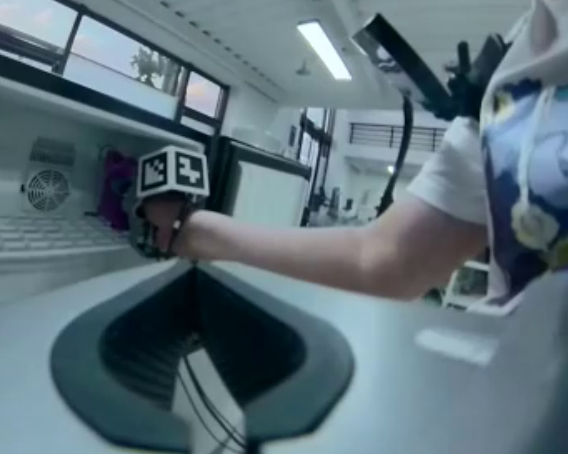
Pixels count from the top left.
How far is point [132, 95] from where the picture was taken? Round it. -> 84 in
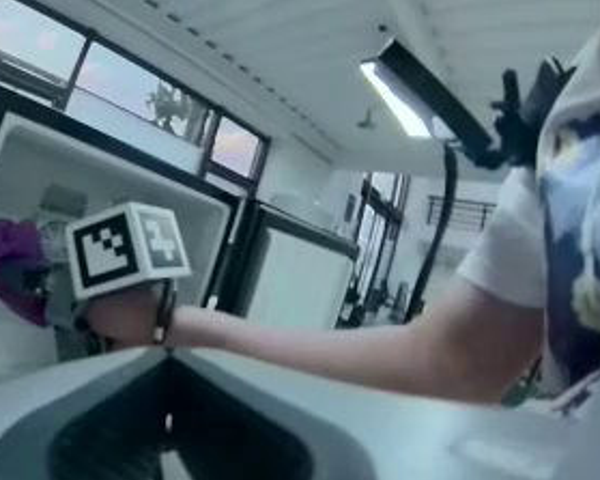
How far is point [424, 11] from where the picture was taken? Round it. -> 72 in
